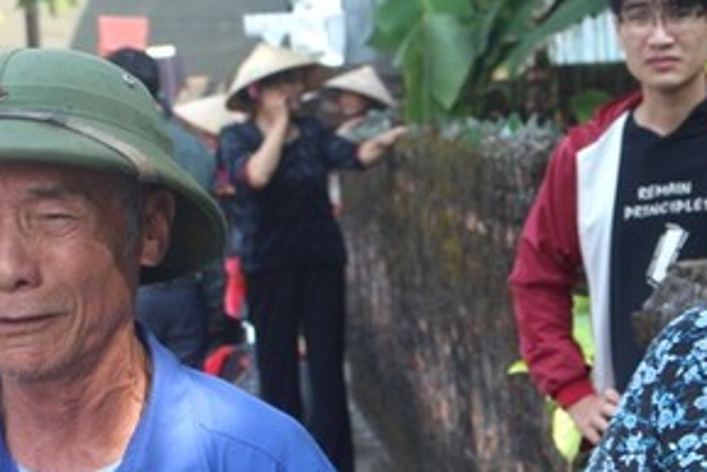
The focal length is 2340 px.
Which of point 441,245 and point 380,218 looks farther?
point 380,218

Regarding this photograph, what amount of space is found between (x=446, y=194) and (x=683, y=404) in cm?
660

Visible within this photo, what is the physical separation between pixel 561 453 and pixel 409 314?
4473 mm

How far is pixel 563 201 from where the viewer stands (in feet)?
18.4

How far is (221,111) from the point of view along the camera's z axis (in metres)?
13.0

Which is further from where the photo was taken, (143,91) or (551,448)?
(551,448)

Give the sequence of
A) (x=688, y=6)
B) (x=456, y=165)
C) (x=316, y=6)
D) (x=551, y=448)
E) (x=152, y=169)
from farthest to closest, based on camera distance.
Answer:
(x=316, y=6), (x=456, y=165), (x=551, y=448), (x=688, y=6), (x=152, y=169)

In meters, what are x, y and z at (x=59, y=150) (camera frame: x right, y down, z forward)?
(-0.33, -0.10, 2.66)

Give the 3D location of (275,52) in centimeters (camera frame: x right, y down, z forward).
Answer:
(-34, -81, 1033)

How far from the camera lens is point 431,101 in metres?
12.8

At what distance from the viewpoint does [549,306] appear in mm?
5692

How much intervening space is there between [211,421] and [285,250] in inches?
302

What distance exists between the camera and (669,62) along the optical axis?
5.38m

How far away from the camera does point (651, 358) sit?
8.74 feet

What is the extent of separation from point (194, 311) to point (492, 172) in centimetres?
246

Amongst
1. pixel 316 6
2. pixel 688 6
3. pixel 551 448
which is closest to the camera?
pixel 688 6

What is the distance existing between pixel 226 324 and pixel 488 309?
12.9ft

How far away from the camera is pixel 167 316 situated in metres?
9.71

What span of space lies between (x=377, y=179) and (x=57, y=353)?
968 centimetres

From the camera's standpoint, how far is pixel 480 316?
8.31 metres

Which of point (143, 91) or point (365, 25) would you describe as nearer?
point (143, 91)

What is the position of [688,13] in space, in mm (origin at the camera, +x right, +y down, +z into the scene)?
(789, -525, 5495)

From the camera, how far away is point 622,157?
17.9ft
